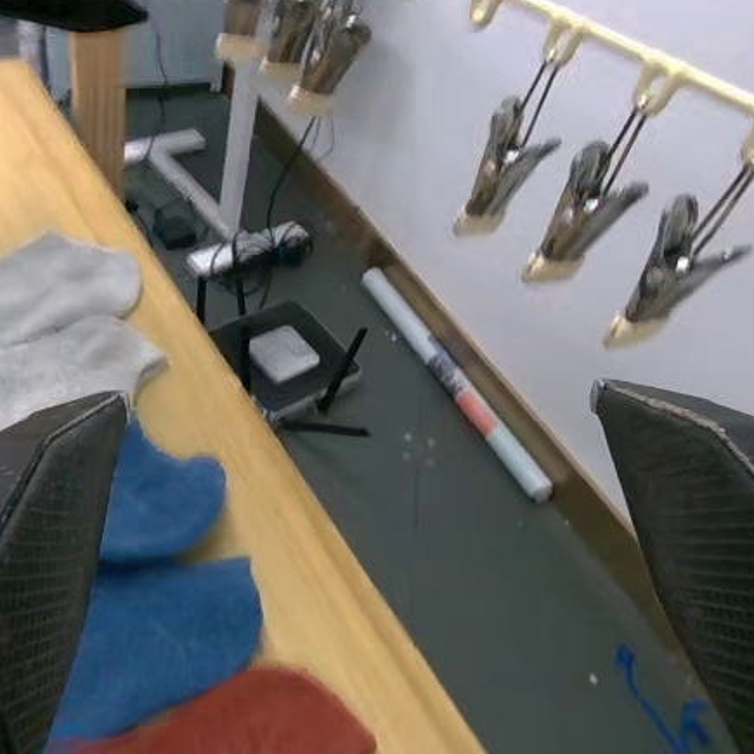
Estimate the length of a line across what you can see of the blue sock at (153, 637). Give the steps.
Real size ~ 6.1 cm
Edge pixels: (150, 566), (158, 712)
Apparent size = sqrt((158 - 150)**2 + (712 - 566)**2) = 146 px
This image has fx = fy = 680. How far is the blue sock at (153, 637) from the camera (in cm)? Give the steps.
Distance from the camera = focal length * real size / apparent size = 680 * 6.1 / 146 = 28.4 cm
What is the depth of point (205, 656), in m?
0.29
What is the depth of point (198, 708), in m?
0.28
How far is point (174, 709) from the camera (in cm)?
27.7
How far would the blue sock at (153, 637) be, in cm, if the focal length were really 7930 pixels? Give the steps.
Distance from the camera = focal length * real size / apparent size = 7930 * 6.1 / 146 = 331.3 cm
